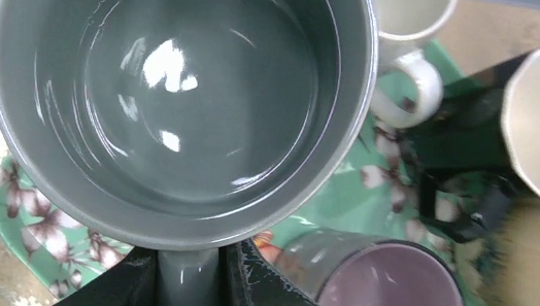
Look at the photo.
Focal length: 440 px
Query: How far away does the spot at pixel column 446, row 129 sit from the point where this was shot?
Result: The camera is 269 millimeters from the spot at pixel column 446, row 129.
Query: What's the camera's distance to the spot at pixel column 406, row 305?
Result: About 247 millimeters from the camera.
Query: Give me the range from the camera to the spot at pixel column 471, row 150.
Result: Depth: 251 millimeters.
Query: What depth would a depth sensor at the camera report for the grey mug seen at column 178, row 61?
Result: About 134 millimeters.
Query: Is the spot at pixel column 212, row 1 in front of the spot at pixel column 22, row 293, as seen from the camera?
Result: yes
